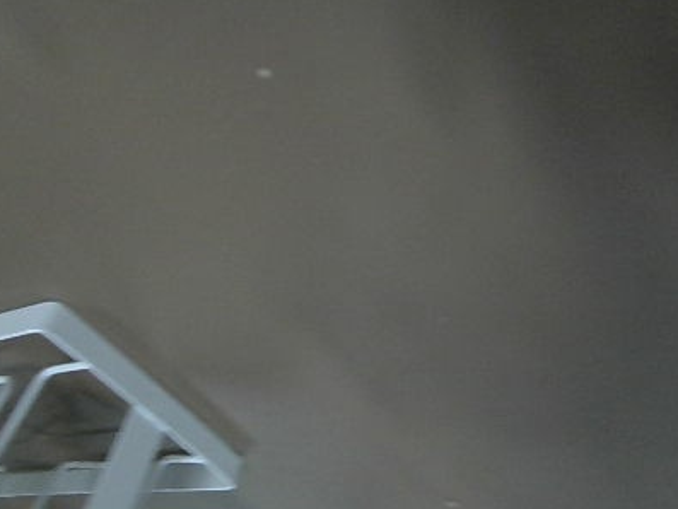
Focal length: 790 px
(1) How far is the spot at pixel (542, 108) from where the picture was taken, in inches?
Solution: 7.3 in.
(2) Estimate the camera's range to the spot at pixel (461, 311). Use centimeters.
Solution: 25.1 cm.
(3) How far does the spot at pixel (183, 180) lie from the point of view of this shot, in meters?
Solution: 0.230 m.
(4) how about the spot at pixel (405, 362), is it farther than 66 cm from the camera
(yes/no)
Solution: No.
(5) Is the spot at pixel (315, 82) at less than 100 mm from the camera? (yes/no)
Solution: No.
